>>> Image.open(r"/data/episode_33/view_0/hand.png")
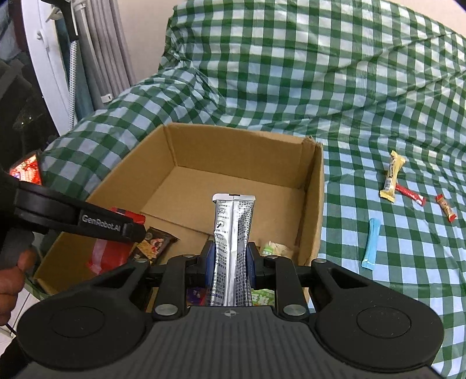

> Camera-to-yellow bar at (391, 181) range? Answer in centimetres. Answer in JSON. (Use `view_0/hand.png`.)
{"estimate_cm": 36.5}
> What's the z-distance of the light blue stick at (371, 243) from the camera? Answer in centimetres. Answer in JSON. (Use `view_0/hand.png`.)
{"estimate_cm": 30.5}
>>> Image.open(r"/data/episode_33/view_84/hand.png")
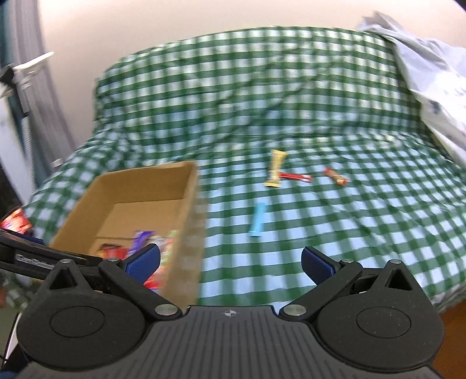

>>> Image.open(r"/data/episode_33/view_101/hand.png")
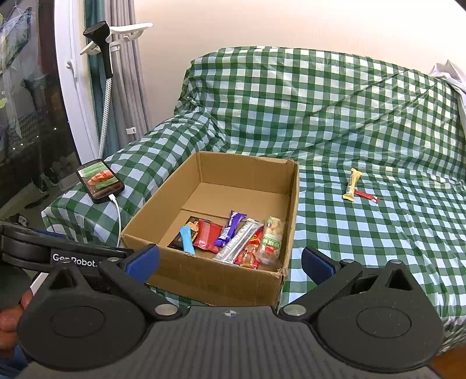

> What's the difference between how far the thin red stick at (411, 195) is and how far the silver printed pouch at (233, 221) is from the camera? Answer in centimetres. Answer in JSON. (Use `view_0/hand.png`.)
{"estimate_cm": 20.1}
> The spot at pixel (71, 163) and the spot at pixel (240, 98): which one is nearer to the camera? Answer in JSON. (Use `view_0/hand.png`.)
{"estimate": "spot at pixel (71, 163)"}
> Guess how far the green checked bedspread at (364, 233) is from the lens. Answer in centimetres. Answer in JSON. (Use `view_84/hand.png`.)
{"estimate_cm": 39.7}
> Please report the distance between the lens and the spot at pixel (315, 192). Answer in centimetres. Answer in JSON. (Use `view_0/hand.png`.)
{"estimate_cm": 25.7}
